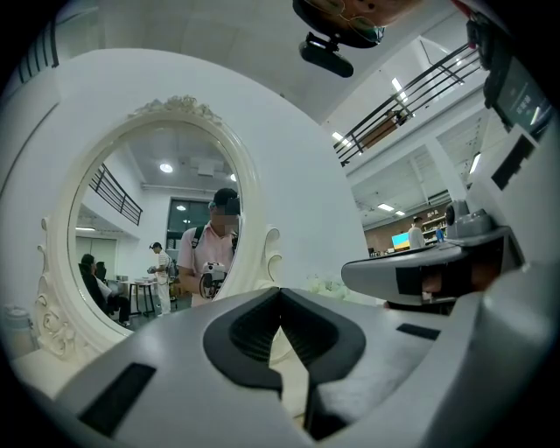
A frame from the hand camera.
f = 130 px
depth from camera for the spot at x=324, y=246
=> 475 mm.
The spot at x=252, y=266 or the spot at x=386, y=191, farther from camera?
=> The spot at x=386, y=191.
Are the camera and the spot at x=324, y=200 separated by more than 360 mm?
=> Yep.
